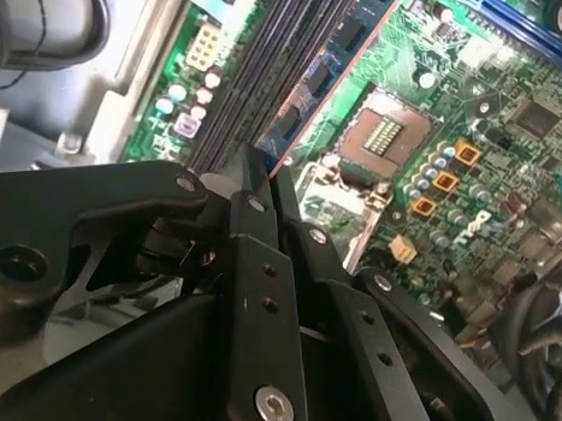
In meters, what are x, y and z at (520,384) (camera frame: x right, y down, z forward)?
(0.114, 0.083, 0.240)

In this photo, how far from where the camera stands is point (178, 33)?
8.74 inches

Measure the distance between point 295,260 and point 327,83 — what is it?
0.191 ft

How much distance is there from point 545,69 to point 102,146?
0.23m

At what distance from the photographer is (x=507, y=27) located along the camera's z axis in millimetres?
224

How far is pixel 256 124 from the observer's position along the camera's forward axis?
0.793ft

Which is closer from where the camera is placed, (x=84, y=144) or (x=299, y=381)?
(x=299, y=381)

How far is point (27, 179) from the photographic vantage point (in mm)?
80

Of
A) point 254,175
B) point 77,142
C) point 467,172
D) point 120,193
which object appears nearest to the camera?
point 120,193

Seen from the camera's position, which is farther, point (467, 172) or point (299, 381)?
point (467, 172)

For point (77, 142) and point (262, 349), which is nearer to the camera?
point (262, 349)

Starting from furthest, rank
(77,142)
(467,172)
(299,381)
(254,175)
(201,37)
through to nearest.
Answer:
(467,172), (77,142), (201,37), (254,175), (299,381)

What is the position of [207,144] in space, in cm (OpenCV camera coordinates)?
(-3.8, -3.4, 24.5)

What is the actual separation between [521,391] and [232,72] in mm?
205

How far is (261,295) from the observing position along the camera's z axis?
0.275ft

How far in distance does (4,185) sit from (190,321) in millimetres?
39

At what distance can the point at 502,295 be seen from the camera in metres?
0.29

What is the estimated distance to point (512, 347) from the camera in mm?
251

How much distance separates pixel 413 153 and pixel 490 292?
109 mm

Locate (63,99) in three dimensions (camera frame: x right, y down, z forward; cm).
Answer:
(-11.8, -6.0, 24.5)

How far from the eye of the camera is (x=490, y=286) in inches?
12.26

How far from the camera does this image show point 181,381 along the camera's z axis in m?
0.07

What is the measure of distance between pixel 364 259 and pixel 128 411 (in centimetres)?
24.8
